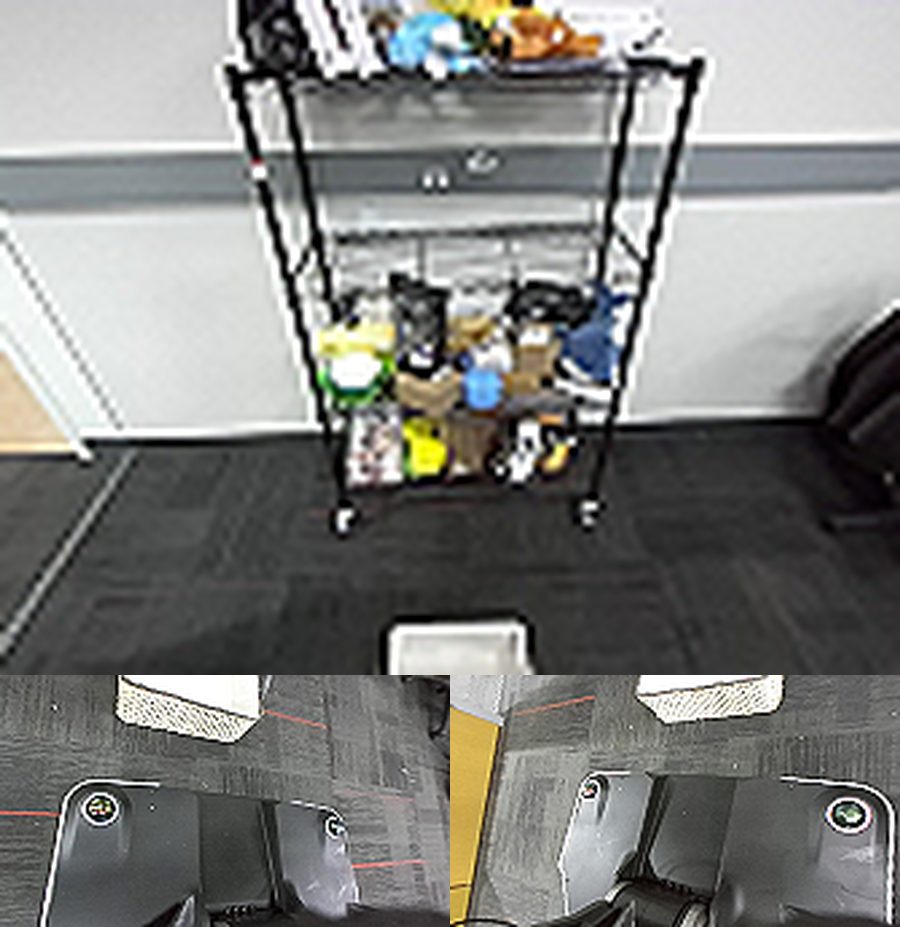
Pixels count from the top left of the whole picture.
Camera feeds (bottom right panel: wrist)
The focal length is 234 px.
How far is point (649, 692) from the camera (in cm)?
68.7
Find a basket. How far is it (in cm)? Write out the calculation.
Location: (716, 692)
Edges: (638, 699), (780, 699)
Size in the image = 780 - 638 = 142 px
Real size: about 40.5 cm
Distance from the camera = focal length * real size / size in the image = 234 * 40.5 / 142 = 66.7 cm
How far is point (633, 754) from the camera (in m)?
0.91
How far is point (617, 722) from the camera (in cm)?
96.7
